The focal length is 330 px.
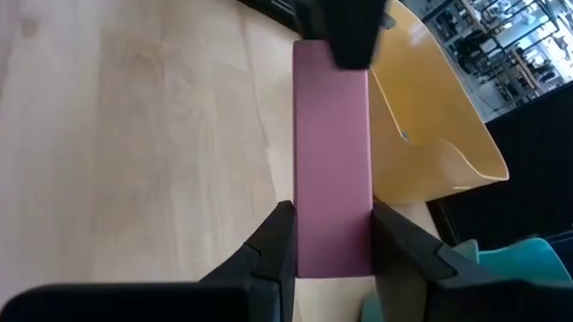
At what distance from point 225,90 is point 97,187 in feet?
0.492

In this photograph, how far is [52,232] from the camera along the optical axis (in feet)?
0.563

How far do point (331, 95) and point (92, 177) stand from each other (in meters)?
0.161

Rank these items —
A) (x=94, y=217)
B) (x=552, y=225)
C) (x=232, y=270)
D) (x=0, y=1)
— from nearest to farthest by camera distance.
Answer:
(x=232, y=270), (x=94, y=217), (x=0, y=1), (x=552, y=225)

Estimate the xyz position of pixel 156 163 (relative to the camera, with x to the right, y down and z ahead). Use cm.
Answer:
(-8.9, 0.1, 22.9)

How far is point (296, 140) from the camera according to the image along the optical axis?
0.101 m

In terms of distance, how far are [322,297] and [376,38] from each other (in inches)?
9.26

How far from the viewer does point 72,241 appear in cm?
17.6

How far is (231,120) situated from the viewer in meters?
0.297

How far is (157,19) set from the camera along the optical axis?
0.292 meters

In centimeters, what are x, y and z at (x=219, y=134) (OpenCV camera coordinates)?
(-5.6, -2.2, 28.0)

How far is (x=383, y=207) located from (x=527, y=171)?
147.9 cm

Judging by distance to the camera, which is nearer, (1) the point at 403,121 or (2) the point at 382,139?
(2) the point at 382,139

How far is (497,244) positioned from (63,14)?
146.5 centimetres

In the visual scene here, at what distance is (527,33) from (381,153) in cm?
438.5

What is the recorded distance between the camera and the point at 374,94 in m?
0.366

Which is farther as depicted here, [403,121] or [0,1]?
[403,121]

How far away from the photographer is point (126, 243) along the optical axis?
19.3 centimetres

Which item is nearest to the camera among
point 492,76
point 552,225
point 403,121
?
point 403,121

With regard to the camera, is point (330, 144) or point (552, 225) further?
point (552, 225)

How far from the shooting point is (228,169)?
0.269 m

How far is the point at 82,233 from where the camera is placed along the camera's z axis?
0.592ft

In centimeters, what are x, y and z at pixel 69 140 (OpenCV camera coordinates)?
(-12.7, -1.2, 19.7)
